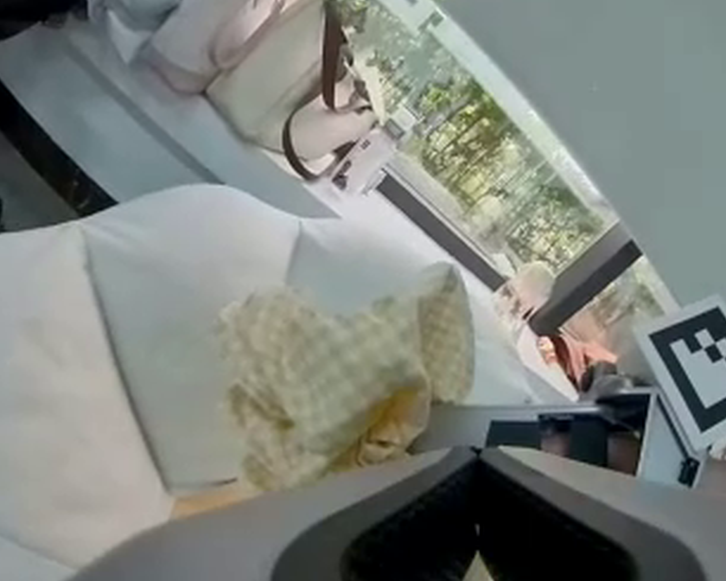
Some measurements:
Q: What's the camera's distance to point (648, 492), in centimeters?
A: 6.0cm or so.
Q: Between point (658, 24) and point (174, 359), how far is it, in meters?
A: The distance is about 1.086m.
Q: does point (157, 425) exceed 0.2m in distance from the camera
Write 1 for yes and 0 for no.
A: 1
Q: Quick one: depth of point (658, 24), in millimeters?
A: It's about 510mm away.
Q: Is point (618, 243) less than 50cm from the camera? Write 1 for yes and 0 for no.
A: 0
